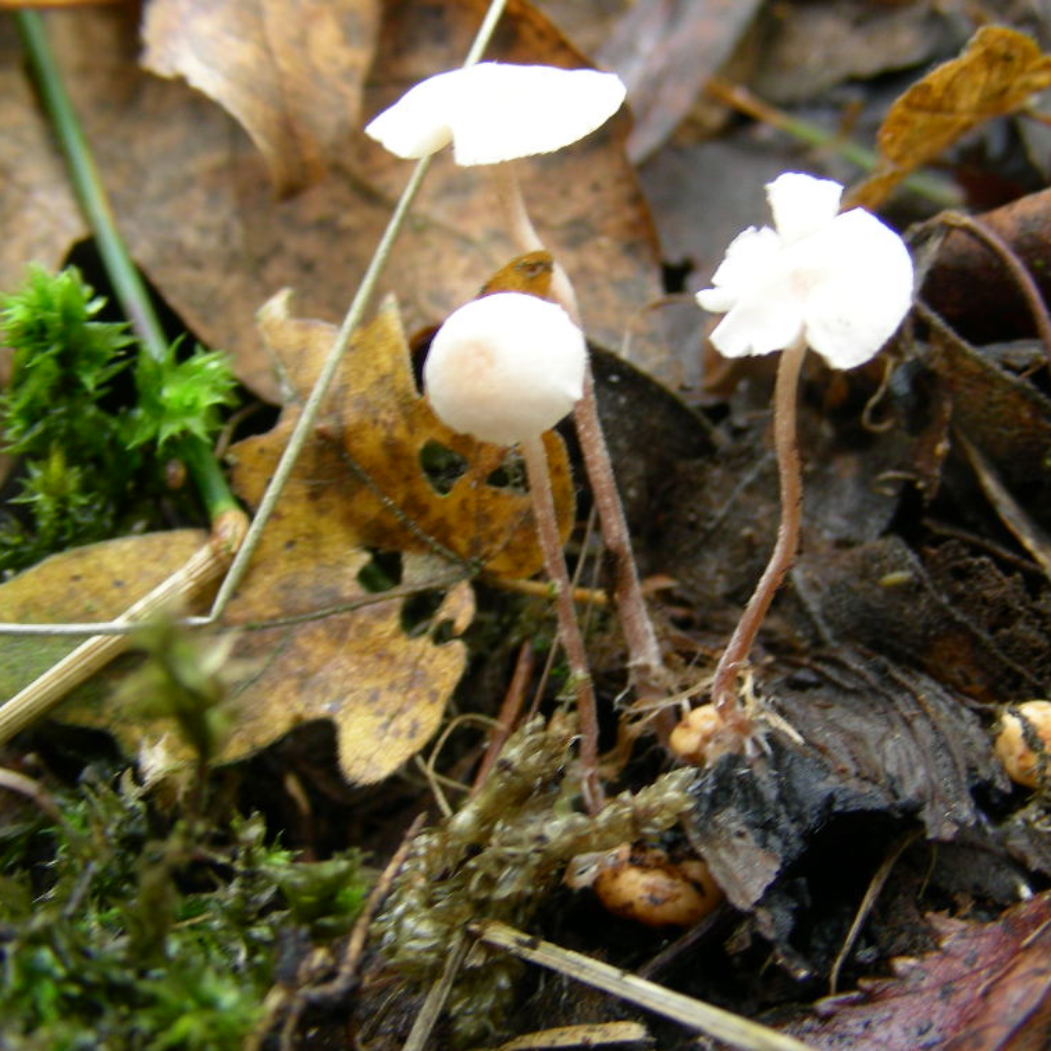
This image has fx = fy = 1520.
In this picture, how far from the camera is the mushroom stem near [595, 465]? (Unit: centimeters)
That's 8.8 centimetres.

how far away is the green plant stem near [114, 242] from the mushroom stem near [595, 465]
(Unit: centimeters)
About 4.1 centimetres.

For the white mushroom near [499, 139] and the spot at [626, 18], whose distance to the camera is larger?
The spot at [626, 18].

